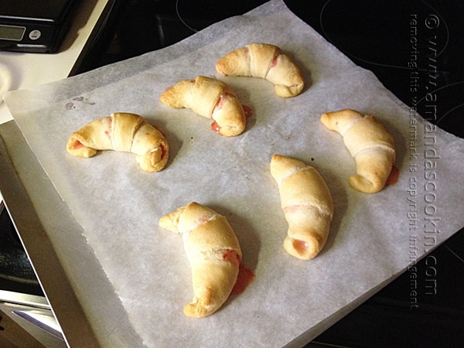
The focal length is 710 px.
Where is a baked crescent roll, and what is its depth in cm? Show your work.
Position in the image: (206, 256)
Endpoints: (193, 202), (216, 310)
Apparent span = sqrt((216 - 193)^2 + (310 - 202)^2) = 110 px
True span: about 9.8 cm
Distance = focal length * true span / apparent span = 710 * 9.8 / 110 = 63.3 cm
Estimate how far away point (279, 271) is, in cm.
63.6
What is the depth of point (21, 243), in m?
0.650
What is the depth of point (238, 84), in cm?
79.1
